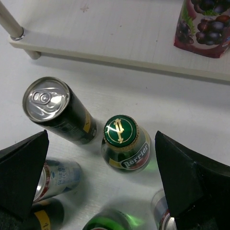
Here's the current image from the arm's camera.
Report fingertip-to-dark can seen at x=58, y=112 range. [cm] 7.0
Relative to where the hand is now, is the blue-silver can seen at x=59, y=176 left or right? left
Should the hand be moved left or right to match up with the gold-marked cap seen at x=125, y=141? right
